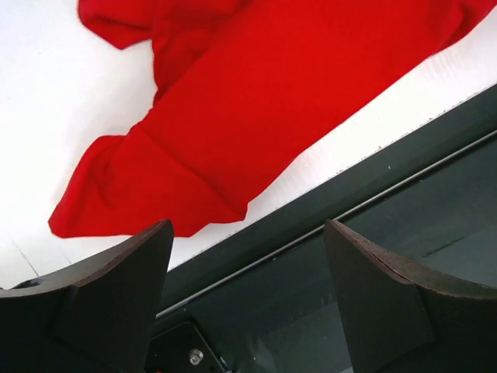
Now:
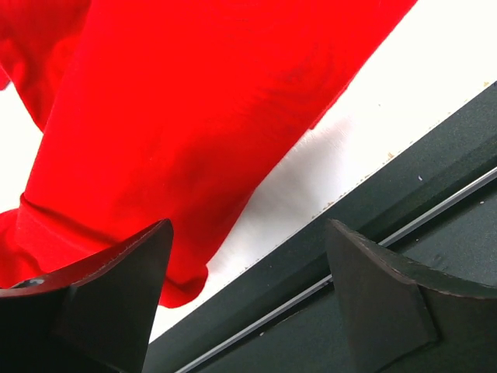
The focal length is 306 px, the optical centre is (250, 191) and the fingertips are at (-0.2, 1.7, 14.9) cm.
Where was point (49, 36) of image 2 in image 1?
[191, 27]
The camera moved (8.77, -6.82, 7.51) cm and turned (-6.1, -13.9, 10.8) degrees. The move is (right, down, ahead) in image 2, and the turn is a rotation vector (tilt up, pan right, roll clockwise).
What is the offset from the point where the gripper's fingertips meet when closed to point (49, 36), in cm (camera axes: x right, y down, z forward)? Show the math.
Same point in image 1: (191, 27)
Lens distortion: small
With the camera's turn undone = (191, 27) rotated by (6.1, 13.9, -10.8) degrees = (231, -4)
Disparity in x = 231 - 49 = 182 px
Pixels from centre = 231 - 250 = -19 px
Depth = (focal length * move right - pixels from centre * move ahead) / disparity = (306 * 8.77 - (-19) * 7.51) / 182 = (2683.62 - (-142.69)) / 182 = 2826.31 / 182 = 15.5 cm
Right of the camera = (x - centre x) * depth / focal length = (49 - 250) * 15.5 / 306 = -10.2 cm
Down from the camera = (y - centre y) * depth / focal length = (36 - 191) * 15.5 / 306 = -7.9 cm
Offset = (right, down, depth) - fingertips = (-10.2, -7.9, 15.5) - (-0.2, 1.7, 14.9) = (-10.0, -9.6, 0.6) cm
If I closed now, would that point be between the fingertips? no
